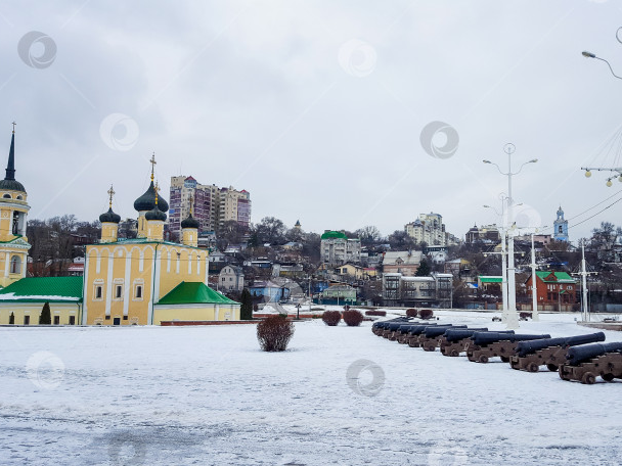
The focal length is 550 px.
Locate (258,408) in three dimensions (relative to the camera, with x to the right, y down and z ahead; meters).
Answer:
(-0.83, 2.78, 8.76)

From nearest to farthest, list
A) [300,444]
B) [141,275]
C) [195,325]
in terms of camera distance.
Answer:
[300,444], [195,325], [141,275]

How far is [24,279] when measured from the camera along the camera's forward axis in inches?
2018

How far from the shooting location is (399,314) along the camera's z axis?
202ft

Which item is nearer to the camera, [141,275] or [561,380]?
[561,380]

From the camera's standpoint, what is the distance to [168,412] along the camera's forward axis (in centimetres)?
851

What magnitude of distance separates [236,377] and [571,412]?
6.87 metres

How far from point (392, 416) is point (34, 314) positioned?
47.7 meters

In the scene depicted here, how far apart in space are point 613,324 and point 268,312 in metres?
39.5

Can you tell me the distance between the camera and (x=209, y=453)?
6.24m

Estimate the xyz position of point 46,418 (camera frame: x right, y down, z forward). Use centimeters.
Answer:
(-379, 267, 810)

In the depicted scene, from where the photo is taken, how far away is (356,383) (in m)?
11.1

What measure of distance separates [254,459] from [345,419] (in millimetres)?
2268

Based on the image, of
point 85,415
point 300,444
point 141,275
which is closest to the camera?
point 300,444

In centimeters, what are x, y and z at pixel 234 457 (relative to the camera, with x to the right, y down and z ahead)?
(-82, 244, 602)

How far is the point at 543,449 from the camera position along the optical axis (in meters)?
6.18

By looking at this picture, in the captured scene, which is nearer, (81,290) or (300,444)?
(300,444)

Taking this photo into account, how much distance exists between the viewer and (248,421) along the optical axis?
782cm

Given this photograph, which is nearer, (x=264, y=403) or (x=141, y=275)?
(x=264, y=403)

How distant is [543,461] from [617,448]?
1.15 m

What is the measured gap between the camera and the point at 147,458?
19.9 ft

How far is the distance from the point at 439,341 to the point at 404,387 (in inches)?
338

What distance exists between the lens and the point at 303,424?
7572mm
